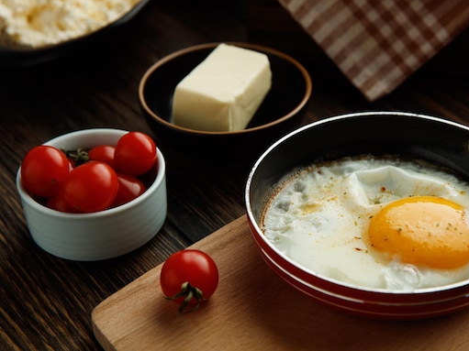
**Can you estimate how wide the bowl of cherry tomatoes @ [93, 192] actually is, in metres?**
Maybe 0.068 m.

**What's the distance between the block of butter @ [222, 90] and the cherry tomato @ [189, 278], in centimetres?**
~14.0 cm

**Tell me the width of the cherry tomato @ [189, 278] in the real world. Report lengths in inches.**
roughly 1.0 in

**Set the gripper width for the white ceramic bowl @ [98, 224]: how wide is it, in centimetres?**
I'd estimate 6.7 cm.

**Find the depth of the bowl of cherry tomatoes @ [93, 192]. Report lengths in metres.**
It's 0.488 m away.

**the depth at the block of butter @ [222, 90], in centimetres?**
Roughly 57.8 cm.

